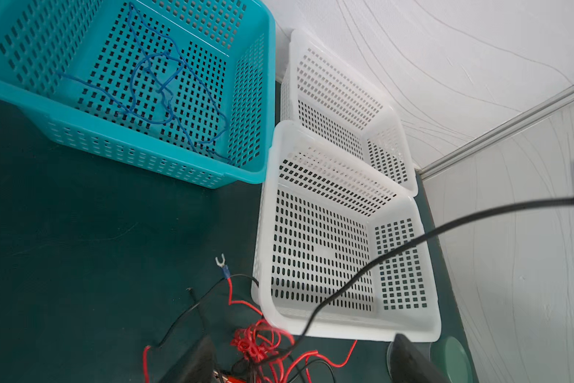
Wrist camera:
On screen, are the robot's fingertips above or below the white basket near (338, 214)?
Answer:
Below
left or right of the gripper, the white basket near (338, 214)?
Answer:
Right
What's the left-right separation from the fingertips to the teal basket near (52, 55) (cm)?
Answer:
Left by 26.2 cm
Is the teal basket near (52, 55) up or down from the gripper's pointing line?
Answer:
Up
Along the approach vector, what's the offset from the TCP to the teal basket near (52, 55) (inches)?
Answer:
9.7 in
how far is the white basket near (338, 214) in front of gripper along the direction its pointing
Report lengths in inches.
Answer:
15.3 in
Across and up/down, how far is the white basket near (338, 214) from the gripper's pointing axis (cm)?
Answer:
Right by 8.3 cm, then down by 14.4 cm
